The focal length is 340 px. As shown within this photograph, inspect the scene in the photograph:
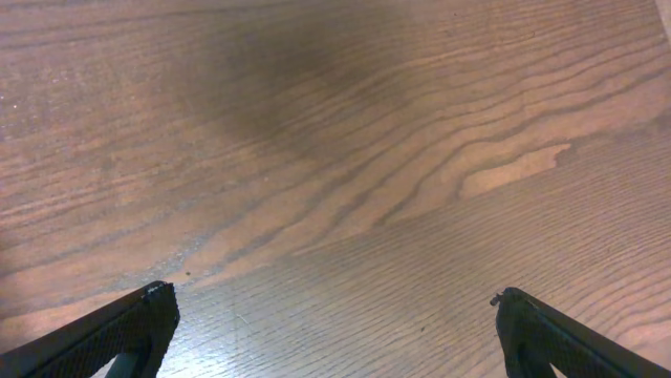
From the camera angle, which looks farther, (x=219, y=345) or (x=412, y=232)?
(x=412, y=232)

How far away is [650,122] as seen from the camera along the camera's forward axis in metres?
0.328

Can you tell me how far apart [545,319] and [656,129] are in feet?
1.242

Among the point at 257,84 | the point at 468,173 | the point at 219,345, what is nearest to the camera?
the point at 219,345

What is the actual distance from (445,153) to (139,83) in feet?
0.788

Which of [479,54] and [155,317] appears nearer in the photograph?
[155,317]

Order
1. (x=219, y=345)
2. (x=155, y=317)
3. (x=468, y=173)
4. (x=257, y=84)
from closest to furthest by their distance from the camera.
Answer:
1. (x=155, y=317)
2. (x=219, y=345)
3. (x=257, y=84)
4. (x=468, y=173)

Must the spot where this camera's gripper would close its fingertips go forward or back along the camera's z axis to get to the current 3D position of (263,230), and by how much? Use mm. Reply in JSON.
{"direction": "forward", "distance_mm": 155}

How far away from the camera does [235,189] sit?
24.9 cm

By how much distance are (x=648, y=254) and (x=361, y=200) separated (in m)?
0.282

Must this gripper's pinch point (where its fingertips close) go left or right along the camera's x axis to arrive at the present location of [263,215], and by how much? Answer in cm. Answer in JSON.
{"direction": "left", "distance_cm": 5.0}

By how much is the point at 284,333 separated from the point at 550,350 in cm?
20.4

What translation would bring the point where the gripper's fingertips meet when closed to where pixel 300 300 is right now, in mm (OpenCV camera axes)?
(-23, 49, 156)

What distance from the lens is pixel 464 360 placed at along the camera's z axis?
27.1cm

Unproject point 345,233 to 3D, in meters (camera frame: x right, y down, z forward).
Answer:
(0.010, 0.035, 0.261)

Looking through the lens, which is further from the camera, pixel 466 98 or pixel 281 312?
pixel 466 98

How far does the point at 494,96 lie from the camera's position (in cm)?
29.7

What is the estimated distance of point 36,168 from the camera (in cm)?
22.6

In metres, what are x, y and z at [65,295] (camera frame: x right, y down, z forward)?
(-0.177, 0.071, 0.223)

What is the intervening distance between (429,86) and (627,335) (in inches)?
11.22

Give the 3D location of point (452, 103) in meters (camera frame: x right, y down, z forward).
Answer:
(0.102, -0.072, 0.289)

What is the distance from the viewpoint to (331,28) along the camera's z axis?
0.274 meters

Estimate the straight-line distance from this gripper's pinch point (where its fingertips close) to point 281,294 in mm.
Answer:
164

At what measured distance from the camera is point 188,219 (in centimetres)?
24.1

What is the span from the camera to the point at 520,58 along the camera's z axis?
30.6 cm

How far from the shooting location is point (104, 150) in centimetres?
23.4

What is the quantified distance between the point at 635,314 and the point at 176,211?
0.404 meters
